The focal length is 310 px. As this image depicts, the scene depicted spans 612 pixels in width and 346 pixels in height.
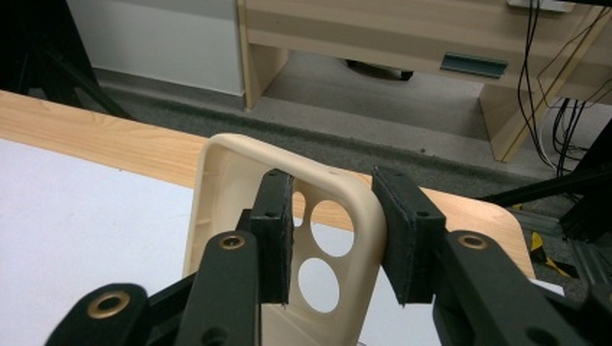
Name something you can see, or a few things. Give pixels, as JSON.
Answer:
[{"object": "case", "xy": [218, 216]}]

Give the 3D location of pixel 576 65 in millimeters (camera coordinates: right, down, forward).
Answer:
(874, -344, 1002)

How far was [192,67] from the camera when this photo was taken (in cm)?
143.2

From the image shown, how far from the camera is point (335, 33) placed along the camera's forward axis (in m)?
1.182

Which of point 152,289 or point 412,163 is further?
point 412,163

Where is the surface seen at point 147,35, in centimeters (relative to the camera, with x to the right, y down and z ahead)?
(-69.7, -60.8, 138.0)

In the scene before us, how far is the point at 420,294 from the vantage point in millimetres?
77

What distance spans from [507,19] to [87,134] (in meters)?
1.176

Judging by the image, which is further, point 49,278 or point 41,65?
point 41,65

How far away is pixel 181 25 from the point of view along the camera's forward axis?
1.299 metres

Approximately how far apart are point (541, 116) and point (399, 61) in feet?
1.855

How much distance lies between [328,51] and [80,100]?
1.169 meters

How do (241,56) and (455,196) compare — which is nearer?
(455,196)

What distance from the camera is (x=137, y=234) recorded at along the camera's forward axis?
0.847ft

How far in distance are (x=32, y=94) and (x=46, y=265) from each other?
5.020ft

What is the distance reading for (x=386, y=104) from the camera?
64.01 inches

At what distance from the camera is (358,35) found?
115.9cm

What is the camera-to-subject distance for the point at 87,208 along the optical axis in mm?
274
